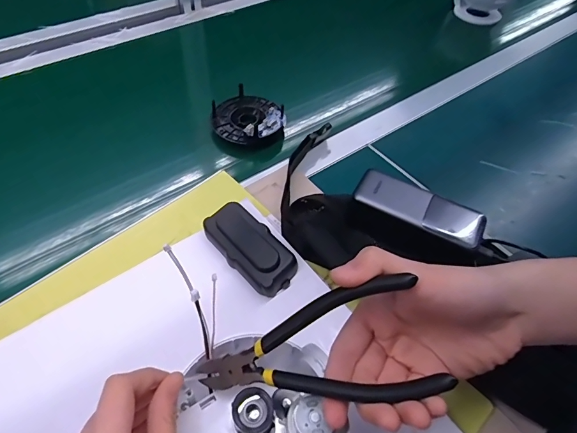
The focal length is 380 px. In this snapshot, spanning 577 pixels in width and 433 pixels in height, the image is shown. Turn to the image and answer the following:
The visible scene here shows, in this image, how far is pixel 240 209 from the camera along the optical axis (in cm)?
40.8

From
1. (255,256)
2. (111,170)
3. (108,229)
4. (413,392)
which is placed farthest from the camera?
(111,170)

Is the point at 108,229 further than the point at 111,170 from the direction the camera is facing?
No

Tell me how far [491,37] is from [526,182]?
1.531 ft

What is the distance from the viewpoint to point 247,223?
39.4 cm

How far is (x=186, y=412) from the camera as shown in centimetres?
25.7

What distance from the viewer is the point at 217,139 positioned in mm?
508

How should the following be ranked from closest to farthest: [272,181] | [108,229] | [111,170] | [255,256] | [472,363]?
[472,363] → [255,256] → [108,229] → [272,181] → [111,170]

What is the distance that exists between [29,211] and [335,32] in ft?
2.902

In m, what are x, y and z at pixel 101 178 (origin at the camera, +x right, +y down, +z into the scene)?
(-0.471, -0.096, 0.925)

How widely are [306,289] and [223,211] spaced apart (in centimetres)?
11.8

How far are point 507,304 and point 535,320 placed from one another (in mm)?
25

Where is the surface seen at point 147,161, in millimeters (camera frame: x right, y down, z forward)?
(-366, -141, 952)

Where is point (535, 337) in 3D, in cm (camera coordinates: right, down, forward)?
(14.7, 7.2, 24.2)

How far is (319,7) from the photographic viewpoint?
0.974 m

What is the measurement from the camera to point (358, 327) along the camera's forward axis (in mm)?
248

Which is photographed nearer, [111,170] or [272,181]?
[272,181]

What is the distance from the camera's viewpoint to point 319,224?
0.398 m

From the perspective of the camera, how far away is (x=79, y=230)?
0.413 meters

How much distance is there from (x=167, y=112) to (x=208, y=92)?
121 millimetres

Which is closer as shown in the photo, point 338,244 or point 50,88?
point 338,244

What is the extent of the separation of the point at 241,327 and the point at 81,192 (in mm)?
720

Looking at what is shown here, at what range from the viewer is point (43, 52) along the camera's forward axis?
610 millimetres
